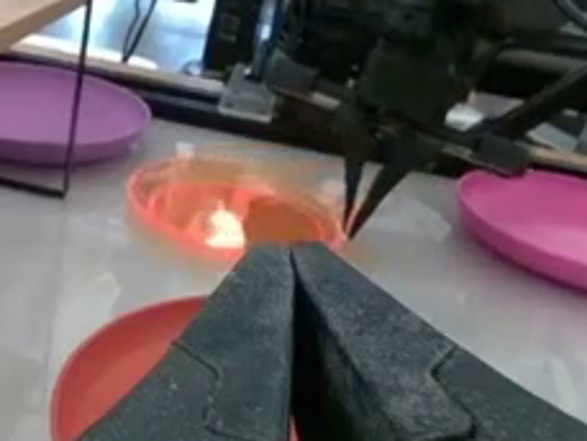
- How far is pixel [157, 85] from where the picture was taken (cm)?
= 81.6
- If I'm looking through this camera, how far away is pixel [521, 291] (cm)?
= 58.3
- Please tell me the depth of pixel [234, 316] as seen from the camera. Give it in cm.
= 8.3
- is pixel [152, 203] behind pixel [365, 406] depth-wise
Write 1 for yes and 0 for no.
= 1
